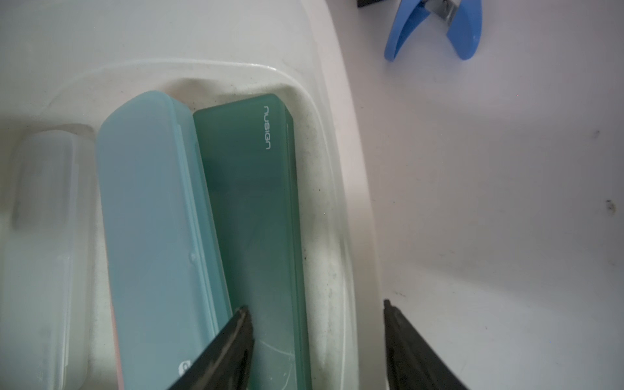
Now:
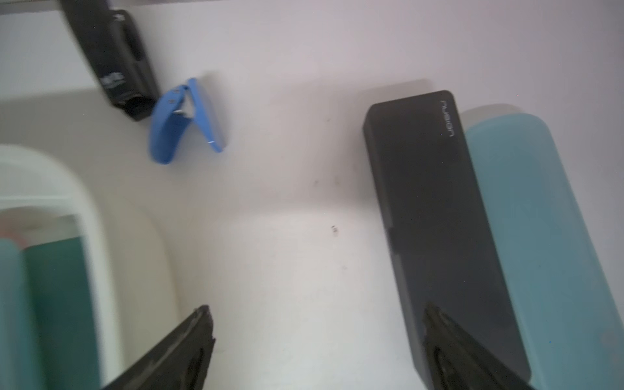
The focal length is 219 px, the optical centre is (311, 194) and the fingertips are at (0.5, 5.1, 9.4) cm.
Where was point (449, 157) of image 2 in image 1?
out of view
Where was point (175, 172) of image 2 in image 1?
[395, 72]
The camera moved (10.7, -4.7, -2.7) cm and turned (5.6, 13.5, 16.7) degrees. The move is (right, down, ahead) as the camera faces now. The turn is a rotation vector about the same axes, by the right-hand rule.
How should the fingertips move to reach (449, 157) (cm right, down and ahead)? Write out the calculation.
In image 1: out of view, so can't triangulate
Depth ~ 16.8 cm
Right of the camera ~ 10.6 cm
Down from the camera ~ -2.6 cm
From the fingertips = (right, down, depth) - fingertips = (10.6, -2.6, 16.8) - (0.5, 5.1, 9.4) = (10.1, -7.7, 7.4) cm
Would closing now pinch that exact spot? no
